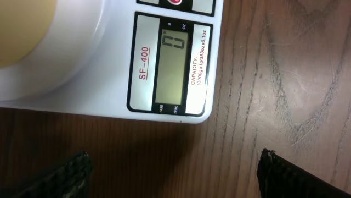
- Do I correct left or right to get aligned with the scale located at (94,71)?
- Left.
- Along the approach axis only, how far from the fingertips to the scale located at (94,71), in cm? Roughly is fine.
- Around 5 cm.
